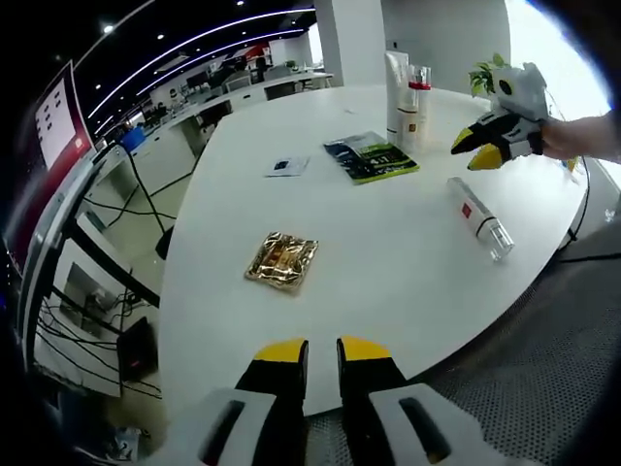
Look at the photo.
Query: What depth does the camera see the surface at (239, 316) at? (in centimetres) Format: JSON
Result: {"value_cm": 17.6}
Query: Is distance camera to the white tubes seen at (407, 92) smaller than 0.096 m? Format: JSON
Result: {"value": false}
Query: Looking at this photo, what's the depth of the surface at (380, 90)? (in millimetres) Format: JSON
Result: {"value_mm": 734}
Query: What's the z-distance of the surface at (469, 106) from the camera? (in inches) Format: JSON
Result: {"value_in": 24.5}
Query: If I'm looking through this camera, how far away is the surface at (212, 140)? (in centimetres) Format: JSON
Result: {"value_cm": 54.9}
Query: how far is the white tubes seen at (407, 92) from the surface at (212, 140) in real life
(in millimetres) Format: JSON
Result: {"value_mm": 592}
